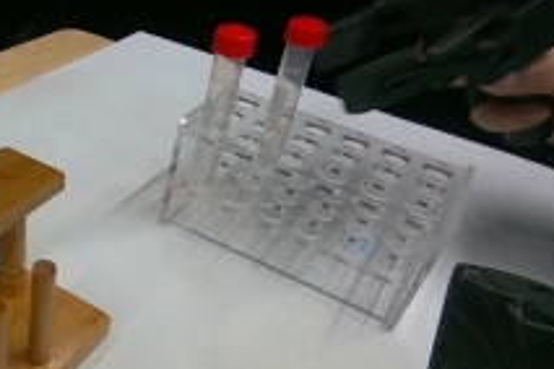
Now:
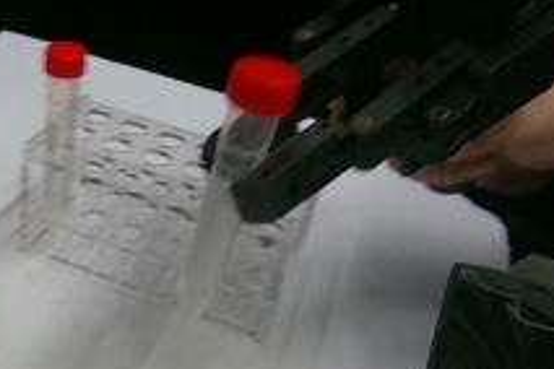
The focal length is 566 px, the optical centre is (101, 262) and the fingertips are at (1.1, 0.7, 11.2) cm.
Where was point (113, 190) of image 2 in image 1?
[258, 170]
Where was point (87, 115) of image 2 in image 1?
[236, 101]
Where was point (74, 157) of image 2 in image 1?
[224, 136]
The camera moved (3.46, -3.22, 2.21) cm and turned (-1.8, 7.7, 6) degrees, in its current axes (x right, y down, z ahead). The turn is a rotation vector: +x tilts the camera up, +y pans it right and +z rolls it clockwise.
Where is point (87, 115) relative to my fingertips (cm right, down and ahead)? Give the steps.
Match in image 1: (236, 101)
Lens distortion: small
Without the rotation = (236, 101) rotated by (1.8, -7.7, -6) degrees = (141, 76)
Disparity in x = 141 - 87 = 54 px
Pixels from centre = 141 - 101 = 40 px
Depth = (focal length * move right - pixels from centre * move ahead) / disparity = (566 * 3.46 - 40 * 2.21) / 54 = (1958.36 - 88.4) / 54 = 1869.96 / 54 = 34.6 cm
Right of the camera = (x - centre x) * depth / focal length = (87 - 101) * 34.6 / 566 = -0.9 cm
Down from the camera = (y - centre y) * depth / focal length = (115 - 262) * 34.6 / 566 = -9.0 cm
From the fingertips = (right, down, depth) - fingertips = (-0.9, -9.0, 34.6) - (1.1, 0.7, 11.2) = (-2.0, -9.7, 23.4) cm
Between the fingers? no
